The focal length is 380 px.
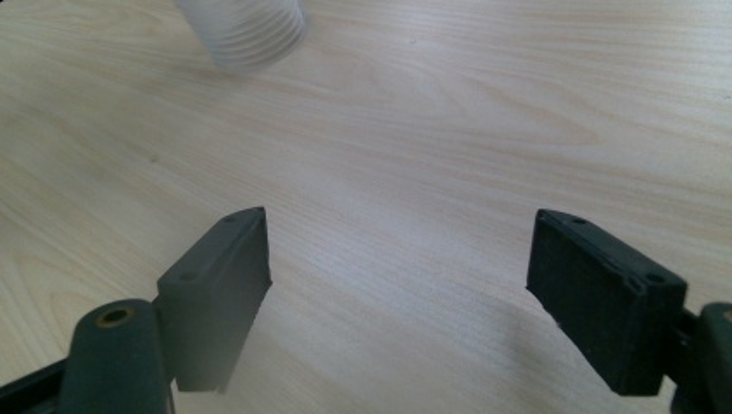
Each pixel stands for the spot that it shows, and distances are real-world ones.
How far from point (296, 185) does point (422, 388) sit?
0.103 m

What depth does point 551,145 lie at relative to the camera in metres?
0.156

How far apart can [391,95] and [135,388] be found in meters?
0.173

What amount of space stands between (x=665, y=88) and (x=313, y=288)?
170 mm

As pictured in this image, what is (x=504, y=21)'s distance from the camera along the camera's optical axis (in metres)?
0.205

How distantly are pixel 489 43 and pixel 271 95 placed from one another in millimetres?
124

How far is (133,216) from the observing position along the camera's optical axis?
19.0cm

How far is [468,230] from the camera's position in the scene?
0.474 feet

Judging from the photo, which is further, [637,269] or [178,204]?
[178,204]

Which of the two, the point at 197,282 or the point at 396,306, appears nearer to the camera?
the point at 197,282

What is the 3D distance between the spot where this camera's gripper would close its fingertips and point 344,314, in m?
0.045

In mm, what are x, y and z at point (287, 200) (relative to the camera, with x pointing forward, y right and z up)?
(173, -36, 3)

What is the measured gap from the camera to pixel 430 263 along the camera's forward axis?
0.141m

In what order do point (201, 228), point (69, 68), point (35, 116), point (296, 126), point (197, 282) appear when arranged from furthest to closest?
point (69, 68)
point (35, 116)
point (296, 126)
point (201, 228)
point (197, 282)

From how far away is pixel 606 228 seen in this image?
133mm

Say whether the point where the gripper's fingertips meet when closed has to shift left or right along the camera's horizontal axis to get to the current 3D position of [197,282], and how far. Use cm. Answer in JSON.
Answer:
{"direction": "left", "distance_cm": 3.8}

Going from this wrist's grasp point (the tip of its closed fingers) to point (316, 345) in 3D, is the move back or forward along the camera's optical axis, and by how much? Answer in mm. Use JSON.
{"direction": "forward", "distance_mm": 22}

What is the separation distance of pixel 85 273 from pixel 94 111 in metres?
0.134

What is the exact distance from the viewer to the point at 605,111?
6.29 inches

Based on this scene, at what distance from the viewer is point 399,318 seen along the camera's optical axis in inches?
5.22

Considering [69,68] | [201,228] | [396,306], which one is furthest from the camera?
[69,68]

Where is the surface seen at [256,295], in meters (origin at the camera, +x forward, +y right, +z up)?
(0.092, -0.027, -0.022)

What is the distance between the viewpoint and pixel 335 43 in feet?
0.756

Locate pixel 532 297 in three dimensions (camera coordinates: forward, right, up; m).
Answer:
(0.126, 0.056, -0.031)

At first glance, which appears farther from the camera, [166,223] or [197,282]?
[166,223]

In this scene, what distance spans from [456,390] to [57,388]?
10.1 centimetres

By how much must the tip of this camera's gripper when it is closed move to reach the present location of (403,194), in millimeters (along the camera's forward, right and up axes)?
(48, 7, 12)
